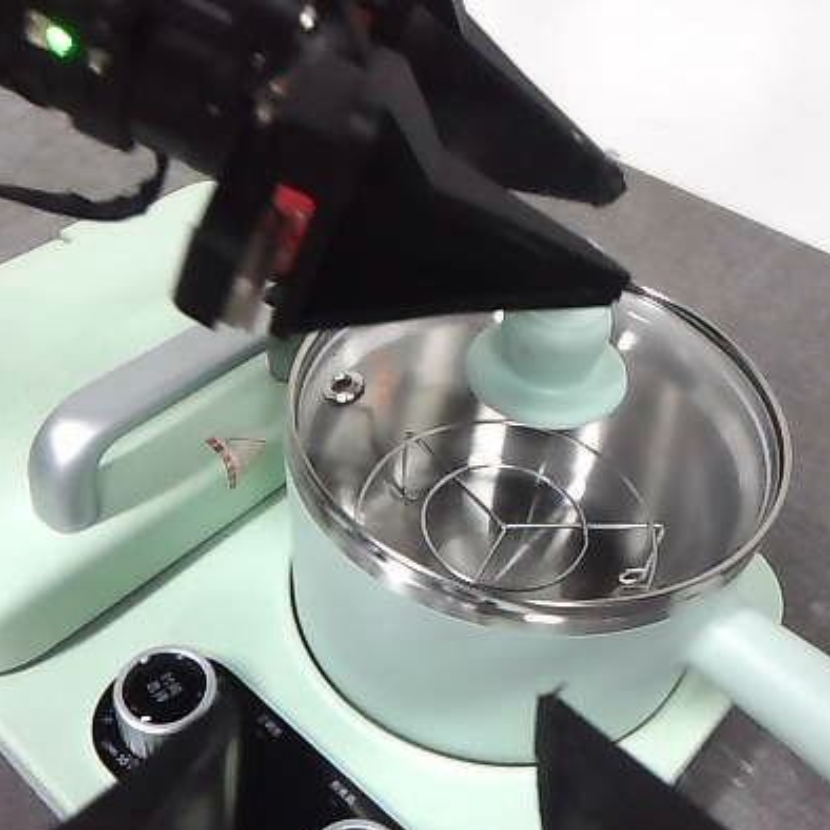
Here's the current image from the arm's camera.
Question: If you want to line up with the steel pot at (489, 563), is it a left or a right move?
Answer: Right, I think.

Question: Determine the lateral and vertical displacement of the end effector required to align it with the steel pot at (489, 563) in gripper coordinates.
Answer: It's 3.7 cm to the right and 6.8 cm down.

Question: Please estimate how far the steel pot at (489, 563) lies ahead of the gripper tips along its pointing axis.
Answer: 19.9 cm in the pointing direction.

